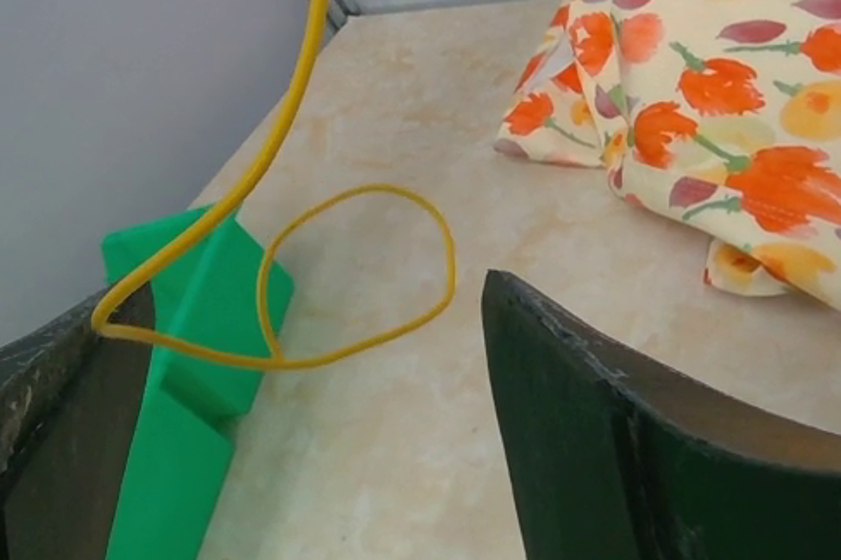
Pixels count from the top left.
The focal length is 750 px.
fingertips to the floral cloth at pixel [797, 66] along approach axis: 6.0 inches
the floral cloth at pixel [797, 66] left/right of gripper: right
